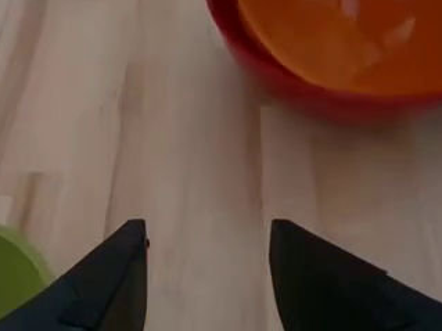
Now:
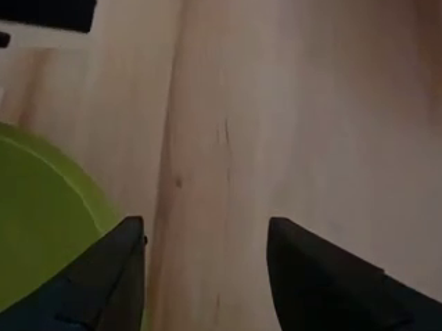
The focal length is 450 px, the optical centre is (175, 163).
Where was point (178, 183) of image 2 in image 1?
hidden
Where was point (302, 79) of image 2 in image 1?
[182, 190]
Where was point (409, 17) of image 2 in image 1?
[243, 153]
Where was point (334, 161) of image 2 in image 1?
[196, 237]
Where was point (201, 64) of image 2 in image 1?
[126, 181]
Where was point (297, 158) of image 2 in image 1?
[176, 236]
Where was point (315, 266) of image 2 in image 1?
on the gripper
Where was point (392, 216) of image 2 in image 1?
[224, 267]
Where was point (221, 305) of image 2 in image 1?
hidden
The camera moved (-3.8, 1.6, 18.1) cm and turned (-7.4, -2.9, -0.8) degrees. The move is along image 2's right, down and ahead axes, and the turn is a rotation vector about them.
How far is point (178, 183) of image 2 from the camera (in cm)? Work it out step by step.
Match in image 1: hidden, so can't triangulate
Depth ≈ 22.0 cm
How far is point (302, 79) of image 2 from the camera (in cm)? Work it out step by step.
Match in image 1: (182, 190)
Lens distortion: small
Without the rotation = (182, 190) rotated by (7.4, 2.9, 0.8) degrees = (205, 132)
Shift in x = 205 - 302 = -97 px
Pixels from centre = 205 - 175 = 30 px
Depth = (focal length · move right - pixels from centre · move ahead) / shift = (450 · (-3.8) - 30 · 18.1) / (-97) = (-1710 - 543) / (-97) = -2253 / (-97) = 23.2 cm
